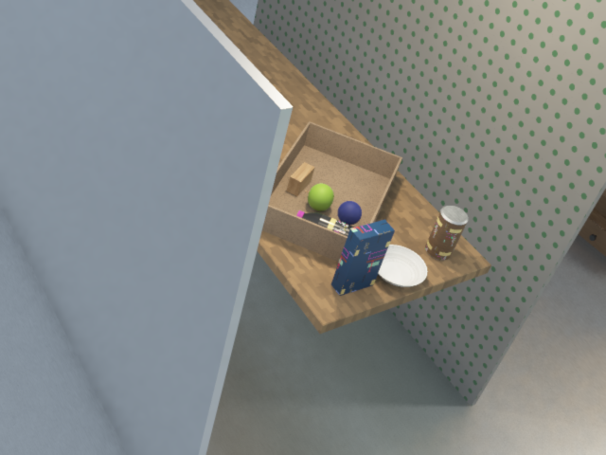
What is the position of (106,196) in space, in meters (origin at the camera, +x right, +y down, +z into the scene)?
(-0.450, -0.070, 1.820)

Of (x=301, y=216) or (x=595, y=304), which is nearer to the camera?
(x=301, y=216)

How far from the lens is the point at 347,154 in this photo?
2.083 metres

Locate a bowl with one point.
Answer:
(402, 267)

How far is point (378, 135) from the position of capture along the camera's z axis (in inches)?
102.74

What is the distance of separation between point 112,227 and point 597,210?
87.43 inches

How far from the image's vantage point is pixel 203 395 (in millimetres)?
1610

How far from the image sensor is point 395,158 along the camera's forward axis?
6.698 feet

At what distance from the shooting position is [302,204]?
1925 mm

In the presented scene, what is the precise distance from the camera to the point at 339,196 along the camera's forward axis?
1.979 meters

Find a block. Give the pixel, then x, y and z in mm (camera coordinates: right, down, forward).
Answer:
(300, 179), at (-6, -115, 1915)

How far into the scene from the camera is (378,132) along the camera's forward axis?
2.606m

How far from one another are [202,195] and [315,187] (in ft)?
1.727

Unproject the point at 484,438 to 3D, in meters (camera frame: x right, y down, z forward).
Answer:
(0.558, 0.649, 2.448)

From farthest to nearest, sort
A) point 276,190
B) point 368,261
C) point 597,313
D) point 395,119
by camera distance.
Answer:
point 597,313, point 395,119, point 276,190, point 368,261

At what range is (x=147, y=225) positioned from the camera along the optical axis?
5.421ft

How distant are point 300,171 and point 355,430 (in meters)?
0.869

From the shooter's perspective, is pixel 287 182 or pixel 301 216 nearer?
pixel 301 216

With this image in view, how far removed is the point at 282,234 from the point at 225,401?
0.747m
